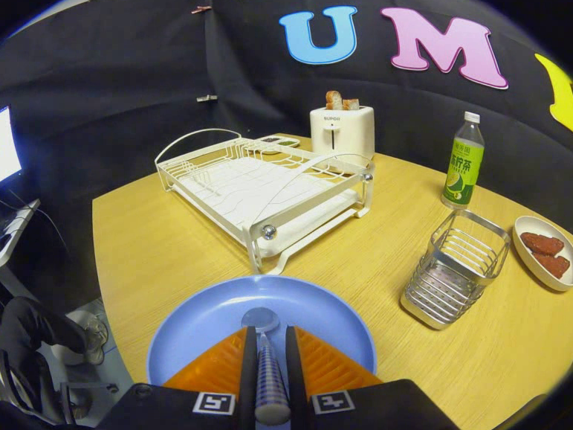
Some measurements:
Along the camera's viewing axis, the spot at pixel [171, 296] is 10.1 inches out.
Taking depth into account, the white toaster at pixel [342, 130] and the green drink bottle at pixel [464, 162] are 10.0 inches apart.
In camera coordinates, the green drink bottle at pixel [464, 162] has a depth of 13.5 inches.
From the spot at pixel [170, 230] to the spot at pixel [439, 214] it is 19.4 inches.
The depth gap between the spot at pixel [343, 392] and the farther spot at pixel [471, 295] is 3.7 inches.
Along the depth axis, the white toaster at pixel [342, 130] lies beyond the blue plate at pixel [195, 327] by 10.5 inches.
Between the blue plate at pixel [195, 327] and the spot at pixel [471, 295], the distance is 10.2 inches.
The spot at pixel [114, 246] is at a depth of 14.1 inches.
